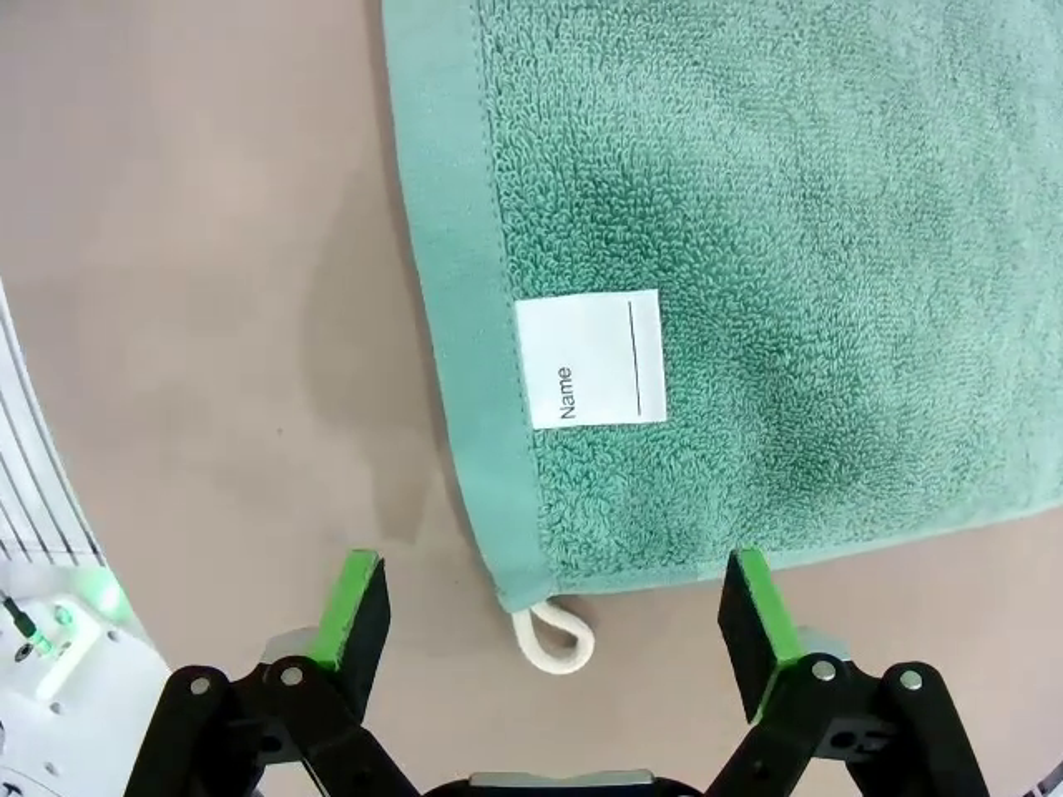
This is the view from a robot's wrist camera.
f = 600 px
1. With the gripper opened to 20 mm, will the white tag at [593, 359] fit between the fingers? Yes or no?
No.
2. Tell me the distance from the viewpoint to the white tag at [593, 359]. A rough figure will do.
About 134 mm.
